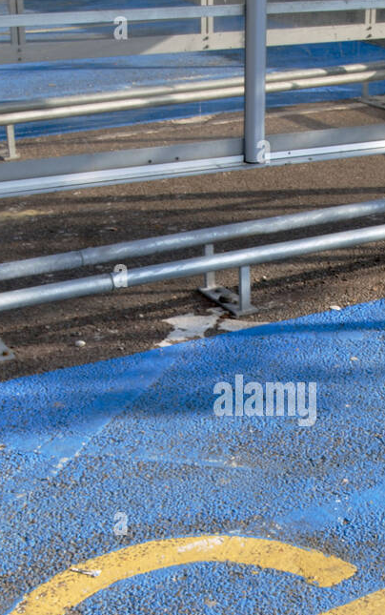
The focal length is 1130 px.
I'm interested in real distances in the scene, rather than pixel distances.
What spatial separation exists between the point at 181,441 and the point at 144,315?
4.40ft

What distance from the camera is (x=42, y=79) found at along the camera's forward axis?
37.1 feet

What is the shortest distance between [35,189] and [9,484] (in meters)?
1.48

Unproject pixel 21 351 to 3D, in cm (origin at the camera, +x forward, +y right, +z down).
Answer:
(498, -74, 19)

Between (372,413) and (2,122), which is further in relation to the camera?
(2,122)

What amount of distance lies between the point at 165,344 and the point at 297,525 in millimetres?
1648

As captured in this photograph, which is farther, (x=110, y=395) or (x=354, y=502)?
(x=110, y=395)

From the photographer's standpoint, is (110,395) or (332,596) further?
(110,395)

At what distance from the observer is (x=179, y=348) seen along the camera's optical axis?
500cm

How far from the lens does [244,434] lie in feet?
13.8

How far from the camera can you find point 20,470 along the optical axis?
395 cm

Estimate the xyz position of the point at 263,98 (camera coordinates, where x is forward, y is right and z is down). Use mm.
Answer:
(5360, 332, -955)

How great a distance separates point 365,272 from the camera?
595 centimetres

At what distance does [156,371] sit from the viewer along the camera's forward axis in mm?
4784

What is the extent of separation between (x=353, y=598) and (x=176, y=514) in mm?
712

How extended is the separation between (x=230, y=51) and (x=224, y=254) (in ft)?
13.8

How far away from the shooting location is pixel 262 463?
3.96 metres

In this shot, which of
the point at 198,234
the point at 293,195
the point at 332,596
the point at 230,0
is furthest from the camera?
the point at 230,0

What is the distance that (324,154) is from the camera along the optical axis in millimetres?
5669

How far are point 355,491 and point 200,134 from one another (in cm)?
513

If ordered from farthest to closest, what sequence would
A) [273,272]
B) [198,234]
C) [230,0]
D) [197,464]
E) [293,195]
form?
[230,0], [293,195], [273,272], [198,234], [197,464]

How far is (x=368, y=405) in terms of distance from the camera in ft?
14.5

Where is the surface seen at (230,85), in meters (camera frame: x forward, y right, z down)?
(7.92, 0.26, -1.50)
